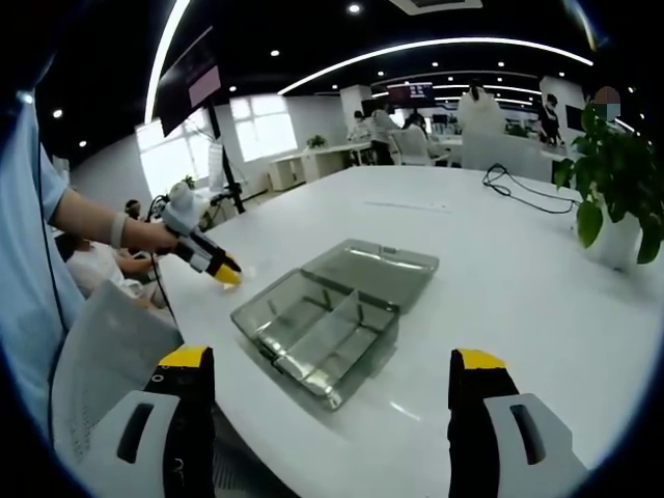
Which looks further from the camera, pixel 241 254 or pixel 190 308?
pixel 241 254

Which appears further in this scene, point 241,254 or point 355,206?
point 355,206

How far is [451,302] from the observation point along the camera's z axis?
9.62 inches

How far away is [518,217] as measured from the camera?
1.269ft

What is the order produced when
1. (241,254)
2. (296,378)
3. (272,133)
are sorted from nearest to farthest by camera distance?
(296,378) < (241,254) < (272,133)

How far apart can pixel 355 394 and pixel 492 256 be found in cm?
30.1

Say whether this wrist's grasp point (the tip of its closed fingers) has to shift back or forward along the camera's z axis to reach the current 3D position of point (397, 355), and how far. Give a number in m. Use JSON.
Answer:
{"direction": "forward", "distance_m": 0.076}

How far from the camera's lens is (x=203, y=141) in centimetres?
362.3

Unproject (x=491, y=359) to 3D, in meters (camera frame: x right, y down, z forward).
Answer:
(0.076, 0.050, 0.076)

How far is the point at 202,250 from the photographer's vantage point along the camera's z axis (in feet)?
1.063

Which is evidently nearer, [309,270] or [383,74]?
[309,270]

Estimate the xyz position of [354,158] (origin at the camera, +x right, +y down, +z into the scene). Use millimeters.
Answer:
(385, -1720, 3672)

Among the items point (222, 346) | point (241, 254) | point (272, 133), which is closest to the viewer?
point (222, 346)

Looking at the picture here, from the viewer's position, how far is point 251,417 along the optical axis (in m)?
0.161

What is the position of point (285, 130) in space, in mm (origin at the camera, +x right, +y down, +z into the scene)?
(-1176, -3101, 4796)

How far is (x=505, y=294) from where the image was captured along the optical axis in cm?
22.4

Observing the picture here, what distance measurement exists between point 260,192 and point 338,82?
3.542 m

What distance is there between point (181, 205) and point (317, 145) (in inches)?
169.01

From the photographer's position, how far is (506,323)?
18.8 cm

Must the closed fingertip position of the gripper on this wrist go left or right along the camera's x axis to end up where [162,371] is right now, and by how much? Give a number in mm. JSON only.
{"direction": "left", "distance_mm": 77}

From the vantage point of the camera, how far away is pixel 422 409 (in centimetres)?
14.4

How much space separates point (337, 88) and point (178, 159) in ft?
14.560

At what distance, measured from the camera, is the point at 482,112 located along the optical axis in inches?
54.45

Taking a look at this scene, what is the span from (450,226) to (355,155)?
3628mm

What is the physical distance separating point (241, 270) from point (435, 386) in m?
0.390

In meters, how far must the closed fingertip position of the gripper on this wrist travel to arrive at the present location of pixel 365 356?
0.054

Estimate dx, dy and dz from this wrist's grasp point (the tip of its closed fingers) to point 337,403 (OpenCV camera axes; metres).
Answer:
(0.000, 0.071, 0.038)
